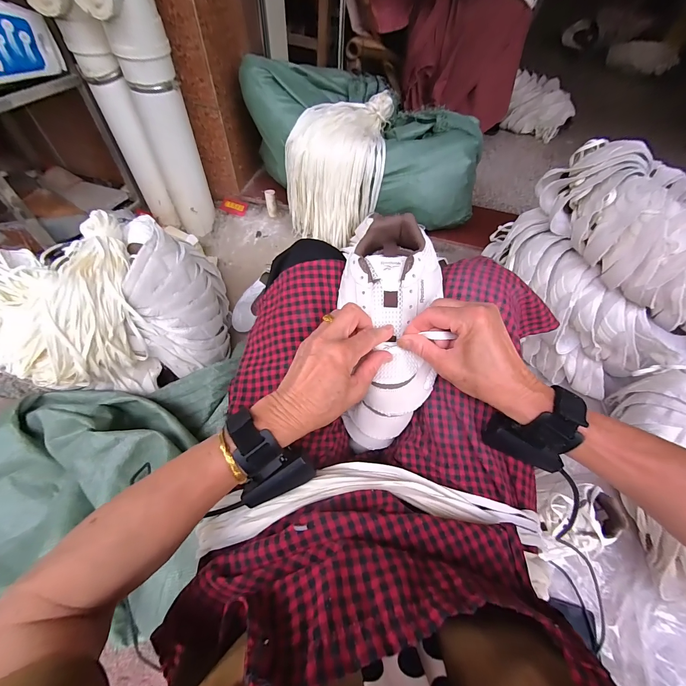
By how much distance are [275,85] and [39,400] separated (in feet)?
2.87

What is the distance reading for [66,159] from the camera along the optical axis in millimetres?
1077

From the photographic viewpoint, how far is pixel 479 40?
930mm

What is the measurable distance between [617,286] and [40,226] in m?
1.32

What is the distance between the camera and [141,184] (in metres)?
0.95

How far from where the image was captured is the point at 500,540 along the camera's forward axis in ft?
0.89

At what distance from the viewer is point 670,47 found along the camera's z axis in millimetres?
1702

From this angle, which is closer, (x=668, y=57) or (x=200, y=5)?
(x=200, y=5)

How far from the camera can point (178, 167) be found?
859mm

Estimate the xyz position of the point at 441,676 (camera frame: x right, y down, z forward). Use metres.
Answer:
(0.054, 0.181, 0.170)

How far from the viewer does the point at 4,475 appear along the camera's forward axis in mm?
574

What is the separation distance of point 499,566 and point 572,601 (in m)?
0.55

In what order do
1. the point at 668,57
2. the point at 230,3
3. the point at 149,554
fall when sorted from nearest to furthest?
the point at 149,554, the point at 230,3, the point at 668,57

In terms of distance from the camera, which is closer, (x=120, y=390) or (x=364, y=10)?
(x=120, y=390)

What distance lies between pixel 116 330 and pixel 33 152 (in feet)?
3.00

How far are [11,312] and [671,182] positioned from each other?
128.5cm

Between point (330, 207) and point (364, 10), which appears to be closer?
point (330, 207)

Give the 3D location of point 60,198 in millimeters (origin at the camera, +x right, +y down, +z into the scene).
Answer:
(-909, -467, 1010)

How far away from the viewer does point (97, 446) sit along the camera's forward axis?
54.4 centimetres

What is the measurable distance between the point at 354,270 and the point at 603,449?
0.902 ft

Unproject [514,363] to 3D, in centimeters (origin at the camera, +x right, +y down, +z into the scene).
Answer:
(15.3, 1.8, 28.1)

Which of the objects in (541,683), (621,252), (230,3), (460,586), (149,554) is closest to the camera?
(541,683)

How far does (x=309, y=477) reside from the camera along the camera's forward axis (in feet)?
1.03
